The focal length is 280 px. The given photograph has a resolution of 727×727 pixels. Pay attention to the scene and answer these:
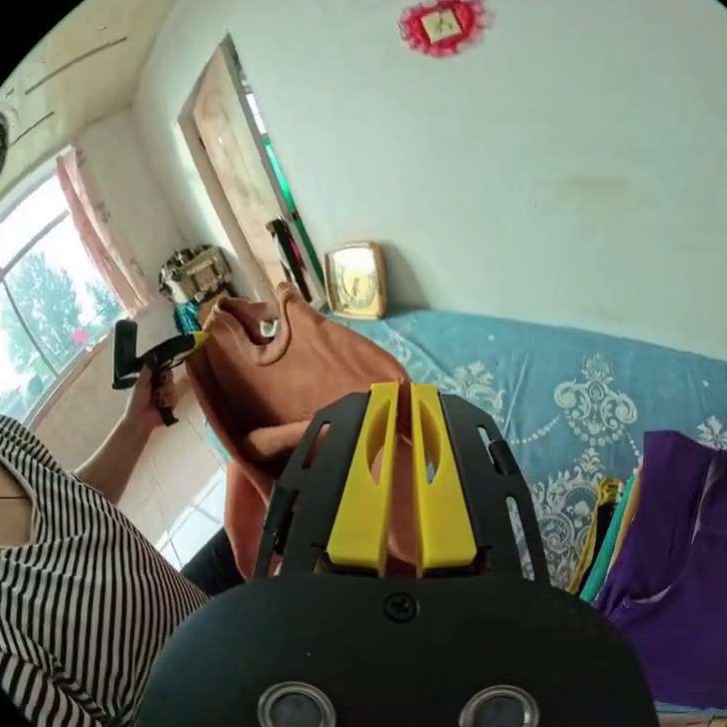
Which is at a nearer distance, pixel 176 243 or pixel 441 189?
pixel 441 189

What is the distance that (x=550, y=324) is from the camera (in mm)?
848

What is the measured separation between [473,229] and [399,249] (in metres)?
0.341

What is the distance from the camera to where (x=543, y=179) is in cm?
61.6

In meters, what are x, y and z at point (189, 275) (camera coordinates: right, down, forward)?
(-1.446, -0.737, 2.049)

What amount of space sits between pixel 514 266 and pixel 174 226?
10.549 feet

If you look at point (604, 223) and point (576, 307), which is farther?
point (576, 307)

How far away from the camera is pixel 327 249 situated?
1319 mm

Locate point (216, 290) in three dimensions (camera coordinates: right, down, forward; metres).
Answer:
(-1.324, -0.662, 2.323)

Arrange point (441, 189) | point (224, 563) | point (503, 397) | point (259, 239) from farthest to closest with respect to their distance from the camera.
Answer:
point (259, 239) → point (441, 189) → point (503, 397) → point (224, 563)

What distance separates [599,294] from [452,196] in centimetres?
58.9

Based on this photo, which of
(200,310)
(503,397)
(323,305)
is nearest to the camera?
(503,397)

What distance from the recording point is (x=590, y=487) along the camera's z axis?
1.357 feet

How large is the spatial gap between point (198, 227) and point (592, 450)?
3098 mm

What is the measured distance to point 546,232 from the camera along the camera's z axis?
2.295ft

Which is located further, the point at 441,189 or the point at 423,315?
the point at 423,315

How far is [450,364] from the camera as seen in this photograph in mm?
876

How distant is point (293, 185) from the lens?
1267 mm

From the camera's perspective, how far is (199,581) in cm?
43.1

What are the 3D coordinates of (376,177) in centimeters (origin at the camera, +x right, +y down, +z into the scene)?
(2.9, -73.3, 97.9)

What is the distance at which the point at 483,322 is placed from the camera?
98.6 centimetres

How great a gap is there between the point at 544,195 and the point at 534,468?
76.8 centimetres

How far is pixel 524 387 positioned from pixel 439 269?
583mm
